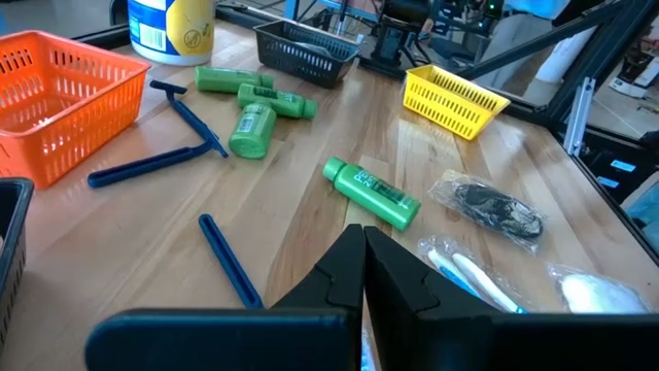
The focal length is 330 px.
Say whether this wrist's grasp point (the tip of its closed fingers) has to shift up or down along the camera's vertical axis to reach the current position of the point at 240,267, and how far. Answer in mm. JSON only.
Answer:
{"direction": "down", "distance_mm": 35}

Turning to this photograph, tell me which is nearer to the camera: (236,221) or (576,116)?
(236,221)

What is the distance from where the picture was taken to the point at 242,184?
0.310m

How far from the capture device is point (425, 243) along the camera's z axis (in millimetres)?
306

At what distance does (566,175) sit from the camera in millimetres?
540

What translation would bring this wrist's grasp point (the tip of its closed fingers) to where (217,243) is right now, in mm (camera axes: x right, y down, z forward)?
(-92, 21, 131)

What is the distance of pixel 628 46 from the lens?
625 mm

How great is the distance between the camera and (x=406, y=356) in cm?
6.4

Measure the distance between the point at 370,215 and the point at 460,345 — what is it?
282mm

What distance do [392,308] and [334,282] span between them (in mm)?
14

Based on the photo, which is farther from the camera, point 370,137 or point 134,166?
point 370,137

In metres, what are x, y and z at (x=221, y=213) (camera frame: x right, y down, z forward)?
(-0.090, 0.021, 0.274)

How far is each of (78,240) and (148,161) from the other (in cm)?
8.8

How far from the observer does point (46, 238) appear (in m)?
0.216

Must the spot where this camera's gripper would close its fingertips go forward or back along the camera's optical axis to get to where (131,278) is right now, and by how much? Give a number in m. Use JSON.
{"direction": "forward", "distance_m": 0.102}

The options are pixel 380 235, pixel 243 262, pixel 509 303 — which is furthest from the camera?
pixel 509 303

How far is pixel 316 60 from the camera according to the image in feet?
1.726

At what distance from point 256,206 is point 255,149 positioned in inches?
2.77

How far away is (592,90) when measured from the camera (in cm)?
64.9

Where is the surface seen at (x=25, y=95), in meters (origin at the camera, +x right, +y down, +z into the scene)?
(-0.286, -0.087, 0.308)

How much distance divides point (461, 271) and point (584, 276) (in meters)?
0.121

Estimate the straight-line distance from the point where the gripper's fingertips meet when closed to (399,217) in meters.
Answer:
0.199

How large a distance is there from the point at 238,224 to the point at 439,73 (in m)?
0.511

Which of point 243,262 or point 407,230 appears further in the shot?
point 407,230

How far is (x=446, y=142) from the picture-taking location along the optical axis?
0.513 meters

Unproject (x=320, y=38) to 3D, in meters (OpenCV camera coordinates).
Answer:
(-0.021, -0.287, 0.636)

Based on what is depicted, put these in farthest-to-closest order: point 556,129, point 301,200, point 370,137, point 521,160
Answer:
point 556,129 > point 521,160 > point 370,137 > point 301,200
